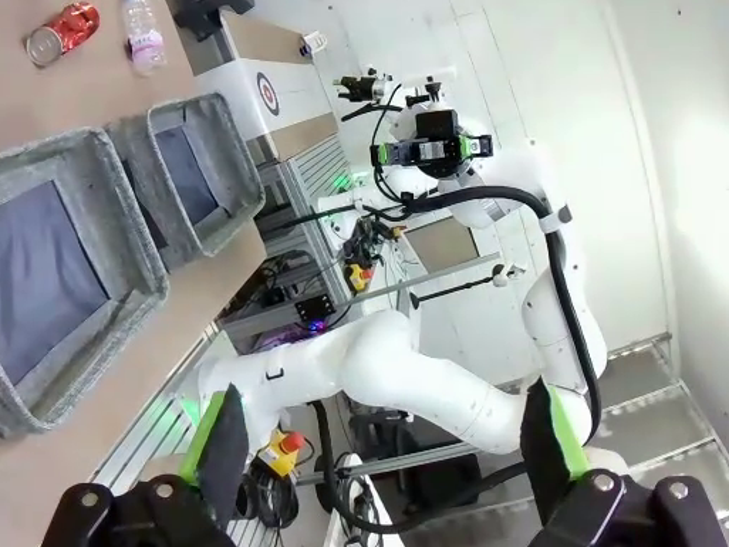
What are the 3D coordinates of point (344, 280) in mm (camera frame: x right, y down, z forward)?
(-79, 29, 2065)

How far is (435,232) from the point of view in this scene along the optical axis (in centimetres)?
278.0

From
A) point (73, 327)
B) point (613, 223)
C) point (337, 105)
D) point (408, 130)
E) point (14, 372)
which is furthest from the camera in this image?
point (613, 223)

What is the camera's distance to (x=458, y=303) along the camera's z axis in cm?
384.5

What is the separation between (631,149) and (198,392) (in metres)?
3.415

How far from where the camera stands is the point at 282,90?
6.628 ft

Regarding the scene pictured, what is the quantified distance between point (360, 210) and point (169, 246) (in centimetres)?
151.3

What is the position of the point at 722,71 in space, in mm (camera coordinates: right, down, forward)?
(1680, -931, 1865)

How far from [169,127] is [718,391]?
3642 millimetres

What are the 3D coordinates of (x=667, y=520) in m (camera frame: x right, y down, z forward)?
(0.060, 0.050, 0.082)

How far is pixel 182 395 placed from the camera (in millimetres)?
867

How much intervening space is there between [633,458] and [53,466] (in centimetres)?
348.4

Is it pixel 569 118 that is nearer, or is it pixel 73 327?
pixel 73 327

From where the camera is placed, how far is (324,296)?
2.079 m

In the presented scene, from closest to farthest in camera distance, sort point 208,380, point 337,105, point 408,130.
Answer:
point 408,130 < point 208,380 < point 337,105

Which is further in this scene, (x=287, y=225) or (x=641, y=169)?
(x=641, y=169)

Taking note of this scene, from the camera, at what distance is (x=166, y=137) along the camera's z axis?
2.572ft

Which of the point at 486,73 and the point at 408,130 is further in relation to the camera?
the point at 486,73

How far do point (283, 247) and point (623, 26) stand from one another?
8.722 feet

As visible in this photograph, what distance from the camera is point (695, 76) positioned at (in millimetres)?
2149

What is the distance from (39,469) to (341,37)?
3.396 metres

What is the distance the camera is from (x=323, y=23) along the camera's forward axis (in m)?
3.250

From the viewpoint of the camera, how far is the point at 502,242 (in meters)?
3.585
